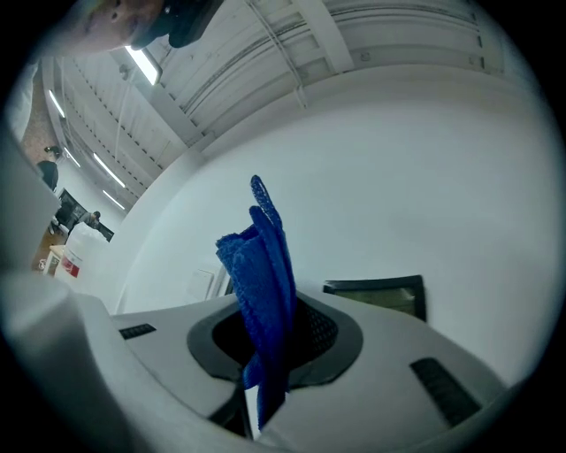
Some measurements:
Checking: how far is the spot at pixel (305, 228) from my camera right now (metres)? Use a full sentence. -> Seen from the camera, the spot at pixel (305, 228) lies at a depth of 0.17 metres.
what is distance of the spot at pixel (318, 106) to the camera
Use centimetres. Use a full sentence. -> Relative to the camera, the spot at pixel (318, 106) sits at a depth of 58 centimetres.
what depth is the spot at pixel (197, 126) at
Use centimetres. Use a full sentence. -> The spot at pixel (197, 126) appears at a camera distance of 143 centimetres.
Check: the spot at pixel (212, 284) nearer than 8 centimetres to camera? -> no
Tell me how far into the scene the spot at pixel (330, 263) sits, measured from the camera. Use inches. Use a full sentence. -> From the viewpoint of this photo, the spot at pixel (330, 263) is 5 inches away.
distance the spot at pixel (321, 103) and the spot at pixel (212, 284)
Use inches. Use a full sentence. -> The vector from the spot at pixel (321, 103) to the spot at pixel (212, 284) has a length of 38 inches.
